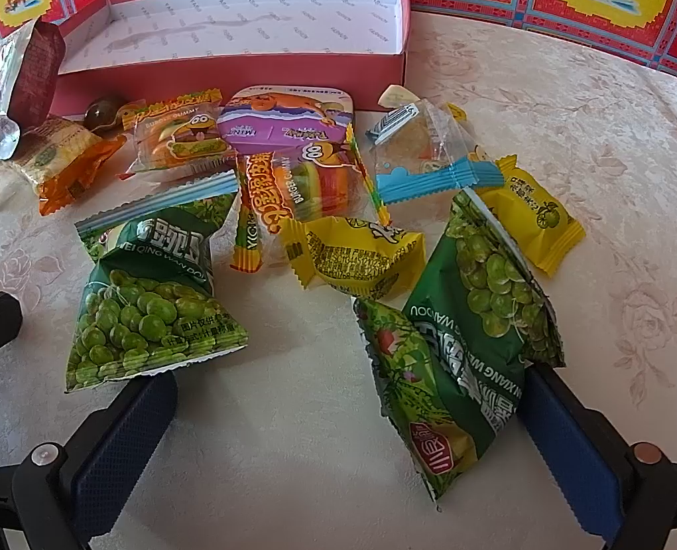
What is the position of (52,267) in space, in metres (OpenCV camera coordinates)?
(-0.118, -0.001, 0.138)

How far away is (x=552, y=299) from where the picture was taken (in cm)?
12.8

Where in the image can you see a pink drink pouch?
(9,87)

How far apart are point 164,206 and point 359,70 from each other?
10.7 cm

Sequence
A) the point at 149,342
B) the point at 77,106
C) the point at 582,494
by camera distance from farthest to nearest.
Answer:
the point at 77,106, the point at 149,342, the point at 582,494

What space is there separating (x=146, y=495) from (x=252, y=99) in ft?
0.526

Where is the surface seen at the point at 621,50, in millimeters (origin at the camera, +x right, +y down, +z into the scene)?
(254, -196, 256)

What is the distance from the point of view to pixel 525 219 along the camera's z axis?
5.12 inches

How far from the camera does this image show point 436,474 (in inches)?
3.58

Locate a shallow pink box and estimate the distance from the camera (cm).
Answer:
(248, 73), 17.2 cm

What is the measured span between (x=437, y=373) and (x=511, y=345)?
2.2 cm

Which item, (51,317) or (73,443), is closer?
(73,443)

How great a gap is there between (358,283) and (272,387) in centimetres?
3.8

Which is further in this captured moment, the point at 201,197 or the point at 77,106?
the point at 77,106

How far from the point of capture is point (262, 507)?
9.4cm

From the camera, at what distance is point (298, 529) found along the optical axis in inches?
3.60

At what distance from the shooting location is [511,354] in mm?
92

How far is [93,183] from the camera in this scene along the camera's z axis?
162 millimetres

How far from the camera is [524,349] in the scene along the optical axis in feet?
0.311
